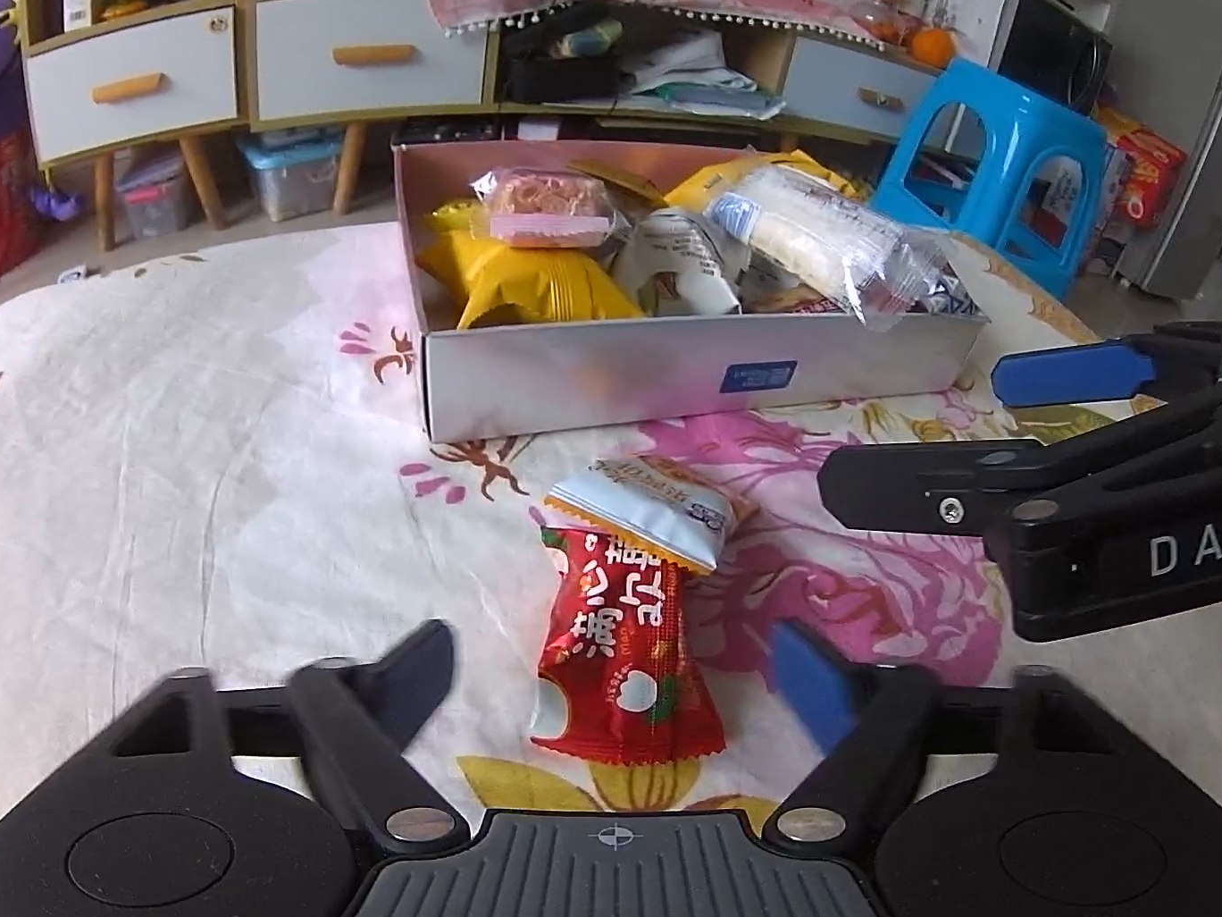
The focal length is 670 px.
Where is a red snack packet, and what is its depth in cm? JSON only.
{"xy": [623, 655], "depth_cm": 15.7}
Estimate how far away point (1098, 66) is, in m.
1.129
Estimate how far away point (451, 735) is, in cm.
16.1
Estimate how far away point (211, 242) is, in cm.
92.3
